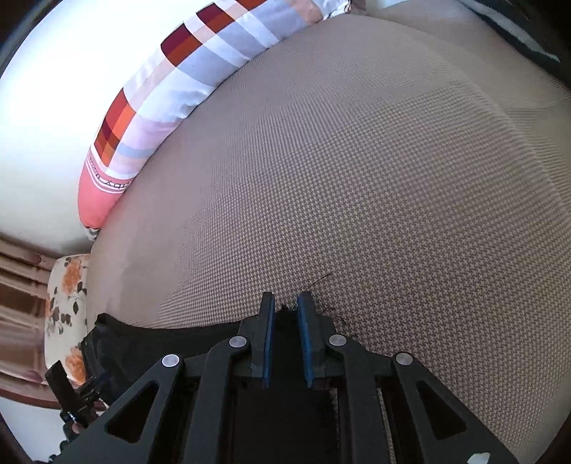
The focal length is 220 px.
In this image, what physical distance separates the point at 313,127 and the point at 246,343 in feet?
0.511

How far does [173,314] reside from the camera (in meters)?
0.196

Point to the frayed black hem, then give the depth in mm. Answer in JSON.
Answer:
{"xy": [285, 312], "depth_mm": 130}

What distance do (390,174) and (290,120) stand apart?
0.343ft

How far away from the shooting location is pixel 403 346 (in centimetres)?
9.0

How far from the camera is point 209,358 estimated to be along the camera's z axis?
0.068m

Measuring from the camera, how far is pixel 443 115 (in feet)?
0.330

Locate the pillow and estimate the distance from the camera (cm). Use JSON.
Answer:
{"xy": [171, 89], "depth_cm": 24.6}

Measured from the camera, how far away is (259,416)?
118mm

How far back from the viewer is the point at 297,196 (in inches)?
5.81

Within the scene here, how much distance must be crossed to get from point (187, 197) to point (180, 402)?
0.220 meters

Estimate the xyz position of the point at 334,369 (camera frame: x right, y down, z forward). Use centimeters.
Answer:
(1.8, 4.6, 6.8)

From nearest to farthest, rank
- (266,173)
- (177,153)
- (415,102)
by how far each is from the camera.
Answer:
(415,102) → (266,173) → (177,153)

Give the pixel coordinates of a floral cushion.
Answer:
(66, 303)

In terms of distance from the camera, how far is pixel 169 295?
0.208 metres

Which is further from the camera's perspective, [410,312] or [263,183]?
[263,183]

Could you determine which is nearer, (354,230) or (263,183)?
(354,230)

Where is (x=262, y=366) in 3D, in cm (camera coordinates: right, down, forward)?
(-0.8, 4.4, 7.0)

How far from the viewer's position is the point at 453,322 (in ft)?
0.260

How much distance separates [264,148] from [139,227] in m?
0.267
